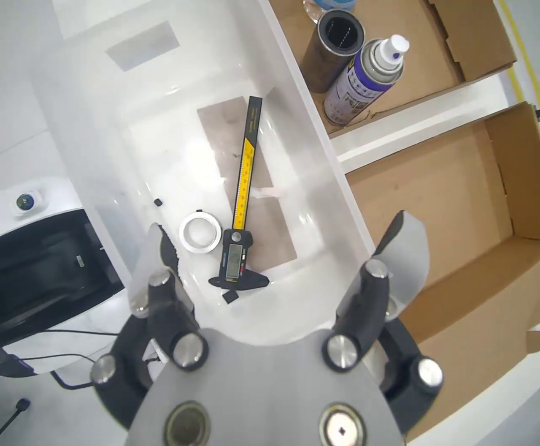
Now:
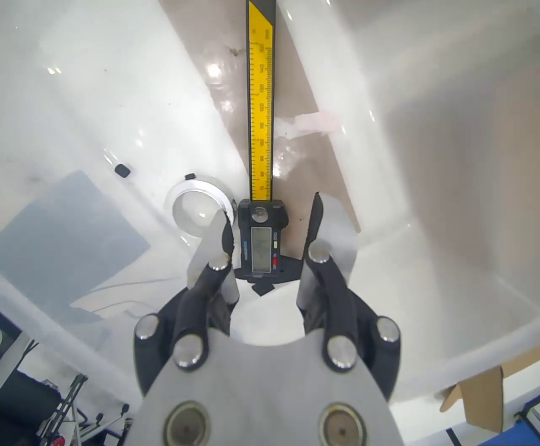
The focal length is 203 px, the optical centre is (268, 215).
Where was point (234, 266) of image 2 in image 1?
[213, 276]
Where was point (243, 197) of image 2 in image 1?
[227, 227]
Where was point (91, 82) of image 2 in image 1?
[155, 153]
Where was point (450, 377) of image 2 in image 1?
hidden
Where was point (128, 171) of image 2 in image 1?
[161, 203]
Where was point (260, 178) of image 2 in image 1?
[239, 216]
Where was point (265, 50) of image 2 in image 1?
[249, 157]
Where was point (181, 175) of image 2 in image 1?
[193, 209]
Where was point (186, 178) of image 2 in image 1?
[197, 211]
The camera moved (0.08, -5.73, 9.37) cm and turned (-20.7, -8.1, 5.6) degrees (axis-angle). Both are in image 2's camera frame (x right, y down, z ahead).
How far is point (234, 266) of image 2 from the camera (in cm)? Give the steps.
Same point in image 1: (213, 276)
Lens distortion: small
Corrected for the turn = (213, 276) rotated by (20.7, 8.1, -5.6) degrees = (247, 204)
Disparity in y = 204 - 266 = -62 px
Pixels from centre = 204 - 215 = -11 px
Depth = (focal length · move down - pixels from centre · move ahead) / disparity = (203 · (-5.73) - (-11) · 9.37) / (-62) = (-1163.19 - (-103.07)) / (-62) = -1060.12 / (-62) = 17.1 cm
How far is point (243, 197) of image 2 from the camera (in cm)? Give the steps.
Same point in image 1: (227, 227)
Lens distortion: small
Corrected for the turn = (227, 227) rotated by (20.7, 8.1, -5.6) degrees = (253, 155)
Disparity in y = 155 - 197 = -42 px
Pixels from centre = 155 - 215 = -60 px
Depth = (focal length · move down - pixels from centre · move ahead) / disparity = (203 · (-5.73) - (-60) · 9.37) / (-42) = (-1163.19 - (-562.2)) / (-42) = -600.99 / (-42) = 14.3 cm
